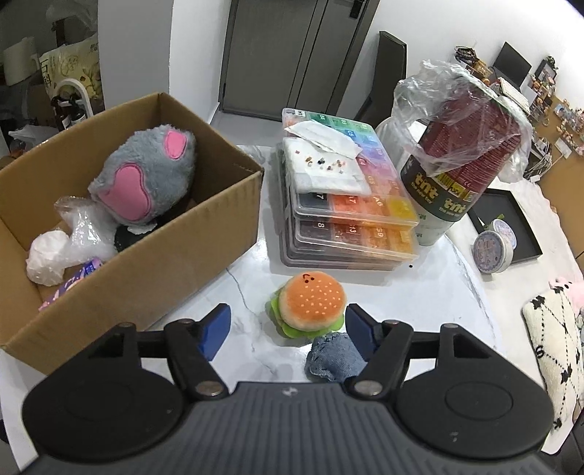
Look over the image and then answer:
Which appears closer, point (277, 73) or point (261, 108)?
point (277, 73)

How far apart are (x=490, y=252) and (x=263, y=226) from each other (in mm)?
746

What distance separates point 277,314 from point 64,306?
0.493 ft

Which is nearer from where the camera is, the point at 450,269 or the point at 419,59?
the point at 450,269

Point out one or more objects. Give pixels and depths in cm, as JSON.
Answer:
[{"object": "grey plush", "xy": [145, 175], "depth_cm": 17.3}, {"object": "burger", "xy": [310, 303], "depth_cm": 20.1}, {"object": "box", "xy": [219, 205], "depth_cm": 15.4}]

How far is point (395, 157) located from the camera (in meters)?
1.039

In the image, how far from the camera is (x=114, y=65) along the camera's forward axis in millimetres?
543

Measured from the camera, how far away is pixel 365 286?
26.0 centimetres

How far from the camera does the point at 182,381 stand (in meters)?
0.063

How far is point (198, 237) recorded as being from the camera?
15.7cm

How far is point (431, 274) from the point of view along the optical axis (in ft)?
0.952

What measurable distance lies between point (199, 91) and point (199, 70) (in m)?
0.106

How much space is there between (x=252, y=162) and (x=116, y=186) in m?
0.105

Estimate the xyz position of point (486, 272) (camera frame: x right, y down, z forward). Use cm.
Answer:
(60.1, 8.5, 66.6)

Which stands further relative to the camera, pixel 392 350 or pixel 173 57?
pixel 173 57

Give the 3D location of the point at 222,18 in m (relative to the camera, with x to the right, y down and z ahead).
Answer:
(-0.337, -1.140, 0.985)

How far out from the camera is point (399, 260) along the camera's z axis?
0.811 ft

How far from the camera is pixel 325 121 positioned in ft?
1.046
